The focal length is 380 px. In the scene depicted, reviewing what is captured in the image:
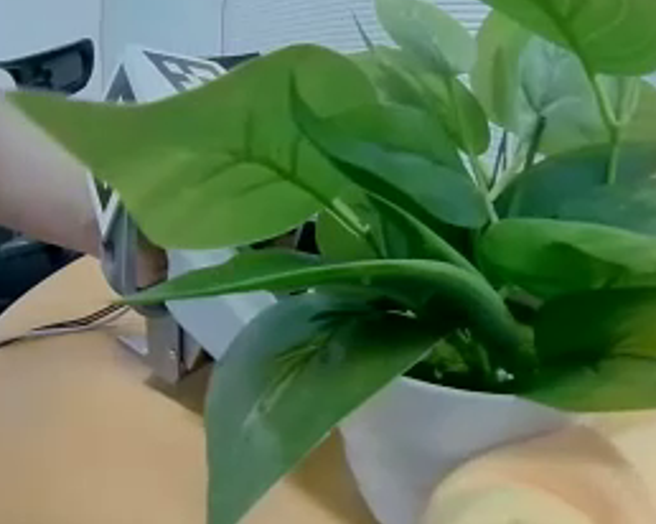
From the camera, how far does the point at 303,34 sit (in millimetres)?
1203

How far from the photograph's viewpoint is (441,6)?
0.924m

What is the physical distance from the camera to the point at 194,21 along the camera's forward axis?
1.493 meters

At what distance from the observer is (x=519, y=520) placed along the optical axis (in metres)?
0.073

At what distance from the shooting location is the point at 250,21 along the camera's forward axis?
4.332ft

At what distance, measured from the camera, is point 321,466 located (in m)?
0.187

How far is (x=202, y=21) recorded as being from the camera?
1.466m
